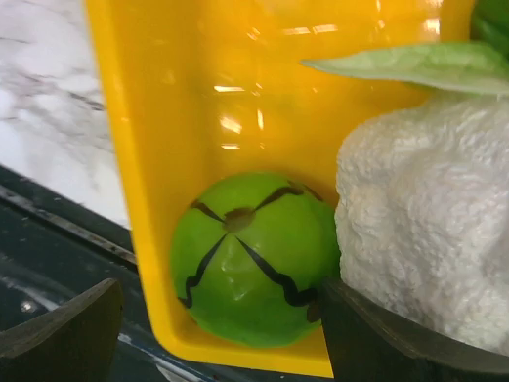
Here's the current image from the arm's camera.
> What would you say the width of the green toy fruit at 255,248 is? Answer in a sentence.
That'd be about 2.5 inches.
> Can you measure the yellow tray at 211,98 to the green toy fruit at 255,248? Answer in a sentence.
It comes to 3.6 inches.
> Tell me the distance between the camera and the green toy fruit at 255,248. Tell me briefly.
5.6 inches, roughly.
